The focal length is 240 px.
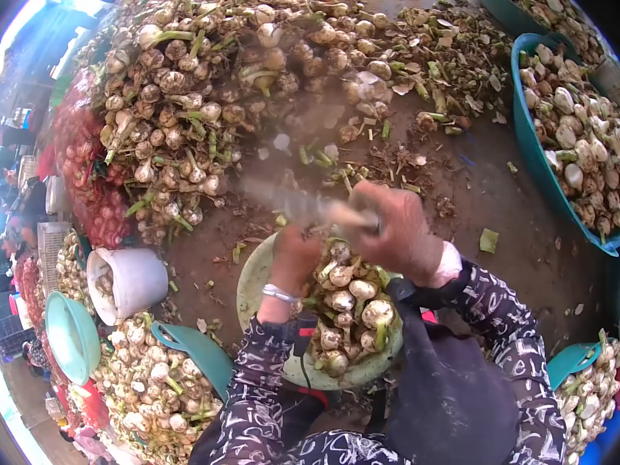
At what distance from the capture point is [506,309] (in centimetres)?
21.1

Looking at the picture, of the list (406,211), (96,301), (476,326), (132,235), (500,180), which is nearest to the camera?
(406,211)

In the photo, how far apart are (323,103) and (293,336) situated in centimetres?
50.3

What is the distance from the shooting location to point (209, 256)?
65.2 centimetres

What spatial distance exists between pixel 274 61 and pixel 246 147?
0.819ft

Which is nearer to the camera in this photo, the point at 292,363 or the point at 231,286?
the point at 292,363

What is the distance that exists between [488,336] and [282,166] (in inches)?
21.62

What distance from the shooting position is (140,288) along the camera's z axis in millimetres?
585

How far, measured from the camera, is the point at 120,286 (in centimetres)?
50.4

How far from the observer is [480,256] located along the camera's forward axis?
445mm

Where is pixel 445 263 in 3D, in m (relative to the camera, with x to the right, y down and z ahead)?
(0.146, 0.031, 0.226)

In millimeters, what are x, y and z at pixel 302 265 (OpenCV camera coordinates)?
(-11, 46, 332)

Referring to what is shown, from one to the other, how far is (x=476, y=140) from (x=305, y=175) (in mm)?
432

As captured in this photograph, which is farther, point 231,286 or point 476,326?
point 231,286

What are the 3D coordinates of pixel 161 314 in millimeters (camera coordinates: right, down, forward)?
(-553, 298, 729)

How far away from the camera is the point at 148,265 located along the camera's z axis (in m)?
0.64

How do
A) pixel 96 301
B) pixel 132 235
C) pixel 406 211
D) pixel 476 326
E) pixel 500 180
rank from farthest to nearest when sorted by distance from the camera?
pixel 132 235 → pixel 96 301 → pixel 500 180 → pixel 476 326 → pixel 406 211

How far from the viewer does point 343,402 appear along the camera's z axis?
0.55 metres

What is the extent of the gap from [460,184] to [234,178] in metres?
0.57

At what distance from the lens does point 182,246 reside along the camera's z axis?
2.250 feet

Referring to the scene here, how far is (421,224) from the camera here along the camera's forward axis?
0.23 m

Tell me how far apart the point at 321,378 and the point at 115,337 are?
1.988ft

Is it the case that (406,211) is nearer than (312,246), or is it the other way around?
(406,211)
